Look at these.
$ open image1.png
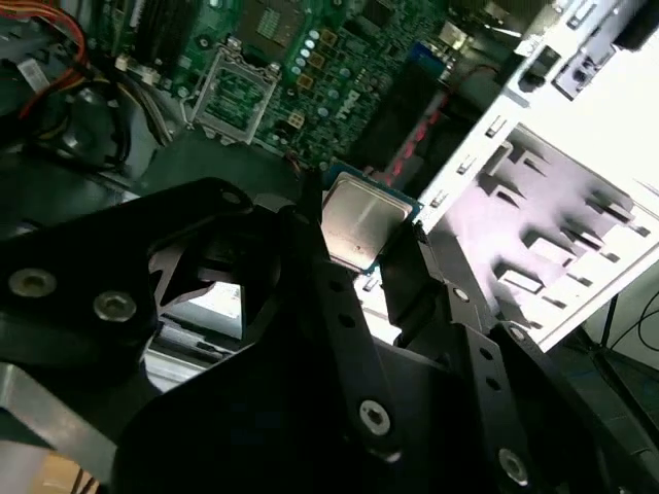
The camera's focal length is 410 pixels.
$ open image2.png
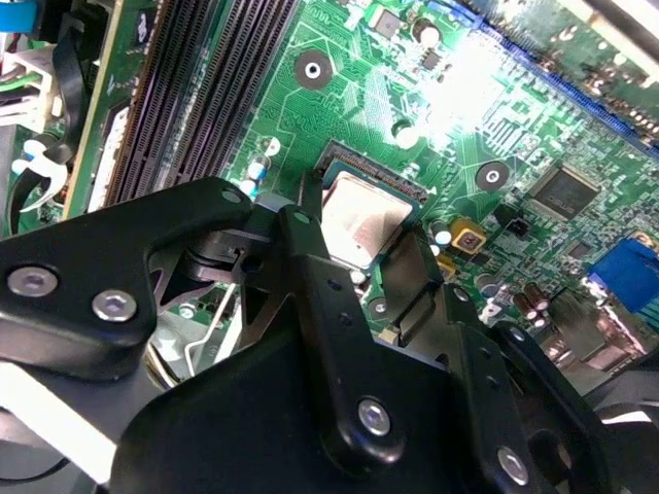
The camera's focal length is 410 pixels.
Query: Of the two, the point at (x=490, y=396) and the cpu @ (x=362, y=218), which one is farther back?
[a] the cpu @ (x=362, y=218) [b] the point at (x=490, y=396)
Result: [a] the cpu @ (x=362, y=218)
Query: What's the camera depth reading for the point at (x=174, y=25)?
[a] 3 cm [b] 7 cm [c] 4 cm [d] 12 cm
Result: [d] 12 cm
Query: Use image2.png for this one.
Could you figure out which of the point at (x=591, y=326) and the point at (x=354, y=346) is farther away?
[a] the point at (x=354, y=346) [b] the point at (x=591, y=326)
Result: [b] the point at (x=591, y=326)
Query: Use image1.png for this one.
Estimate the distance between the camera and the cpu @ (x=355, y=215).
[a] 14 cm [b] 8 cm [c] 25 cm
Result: [a] 14 cm
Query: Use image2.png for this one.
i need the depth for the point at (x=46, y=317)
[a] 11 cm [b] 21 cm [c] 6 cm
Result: [c] 6 cm
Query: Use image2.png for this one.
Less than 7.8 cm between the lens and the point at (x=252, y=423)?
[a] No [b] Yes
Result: [b] Yes
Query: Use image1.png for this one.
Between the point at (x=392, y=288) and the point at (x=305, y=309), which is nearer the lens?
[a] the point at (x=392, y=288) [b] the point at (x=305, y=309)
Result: [b] the point at (x=305, y=309)
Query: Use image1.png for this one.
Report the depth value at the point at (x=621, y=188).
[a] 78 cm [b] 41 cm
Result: [b] 41 cm
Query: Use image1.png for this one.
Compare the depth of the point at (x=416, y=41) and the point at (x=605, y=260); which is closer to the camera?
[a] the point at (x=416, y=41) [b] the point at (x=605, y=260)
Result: [a] the point at (x=416, y=41)
